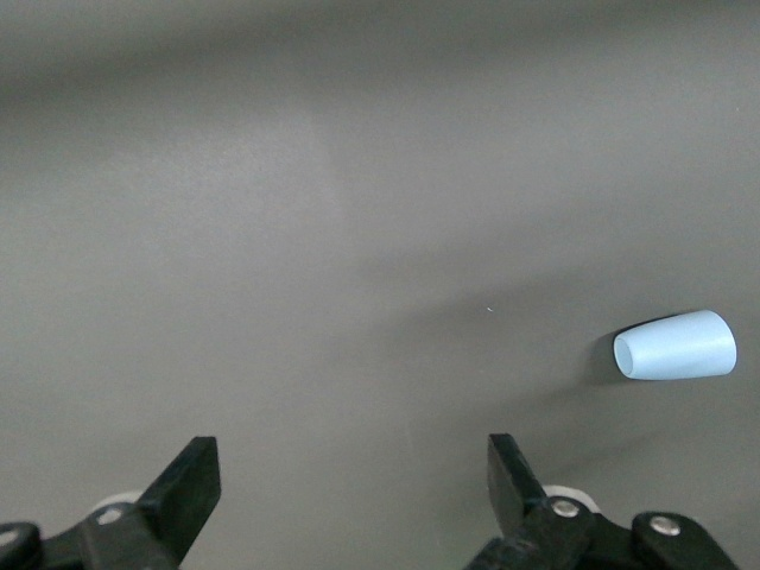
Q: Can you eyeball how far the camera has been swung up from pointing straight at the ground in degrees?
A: 12
